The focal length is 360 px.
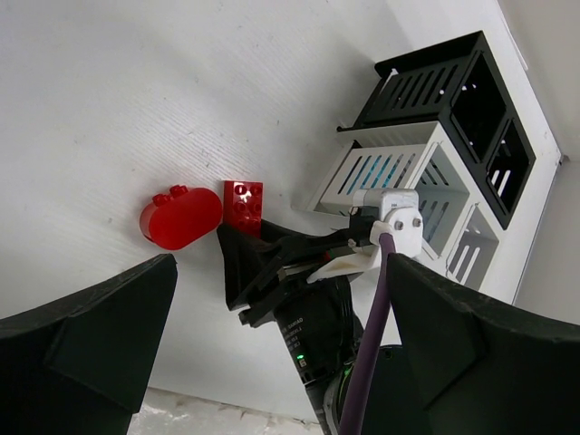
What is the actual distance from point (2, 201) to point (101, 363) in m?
0.210

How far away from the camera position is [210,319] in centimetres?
33.7

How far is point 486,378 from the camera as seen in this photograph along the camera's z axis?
0.242ft

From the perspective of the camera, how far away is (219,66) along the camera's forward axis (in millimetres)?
314

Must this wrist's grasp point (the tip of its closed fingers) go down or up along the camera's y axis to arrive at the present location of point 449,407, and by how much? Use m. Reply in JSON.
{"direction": "down", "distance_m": 0.032}

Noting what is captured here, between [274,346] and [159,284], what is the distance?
0.277 meters

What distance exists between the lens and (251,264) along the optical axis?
279 mm

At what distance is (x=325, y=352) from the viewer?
0.778 feet

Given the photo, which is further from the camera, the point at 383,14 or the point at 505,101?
the point at 383,14

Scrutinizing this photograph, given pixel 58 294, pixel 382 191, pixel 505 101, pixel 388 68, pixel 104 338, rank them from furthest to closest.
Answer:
pixel 388 68, pixel 505 101, pixel 58 294, pixel 382 191, pixel 104 338

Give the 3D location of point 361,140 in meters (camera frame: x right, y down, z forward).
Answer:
(0.075, -0.089, 0.388)

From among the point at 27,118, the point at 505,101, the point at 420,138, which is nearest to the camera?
the point at 27,118

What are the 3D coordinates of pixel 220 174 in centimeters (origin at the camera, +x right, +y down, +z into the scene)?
(-6.6, -4.4, 32.6)

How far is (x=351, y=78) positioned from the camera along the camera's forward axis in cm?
40.5

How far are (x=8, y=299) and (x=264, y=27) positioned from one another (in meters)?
0.307

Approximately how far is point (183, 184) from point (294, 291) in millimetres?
143

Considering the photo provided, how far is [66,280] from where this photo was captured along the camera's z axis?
26.4 cm

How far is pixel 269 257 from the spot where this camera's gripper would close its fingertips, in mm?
105

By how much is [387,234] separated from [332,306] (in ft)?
0.256

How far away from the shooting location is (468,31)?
53.1 centimetres

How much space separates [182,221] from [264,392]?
220 mm

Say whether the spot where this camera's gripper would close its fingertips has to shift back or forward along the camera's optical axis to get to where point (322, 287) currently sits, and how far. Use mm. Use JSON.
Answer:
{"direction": "forward", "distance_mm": 99}

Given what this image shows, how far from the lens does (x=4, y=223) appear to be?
23.9 cm

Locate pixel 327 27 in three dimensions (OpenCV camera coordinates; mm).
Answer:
(37, -209, 377)

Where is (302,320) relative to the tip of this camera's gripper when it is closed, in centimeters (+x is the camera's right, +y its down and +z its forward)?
(1.2, 5.1, 9.5)

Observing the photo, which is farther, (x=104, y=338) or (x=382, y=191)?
(x=382, y=191)

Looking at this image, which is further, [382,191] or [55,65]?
[55,65]
